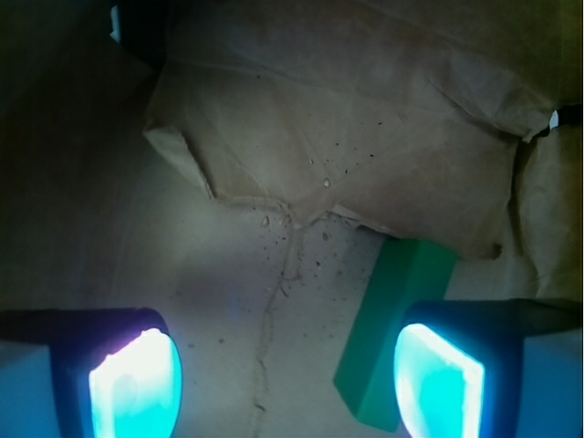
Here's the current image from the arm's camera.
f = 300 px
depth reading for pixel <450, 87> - 114 mm
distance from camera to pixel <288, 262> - 119 mm
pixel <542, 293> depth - 112 mm
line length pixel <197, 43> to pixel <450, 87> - 102 mm
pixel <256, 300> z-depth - 118 mm
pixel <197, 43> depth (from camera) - 116 mm
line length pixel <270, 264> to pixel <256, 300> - 15 mm
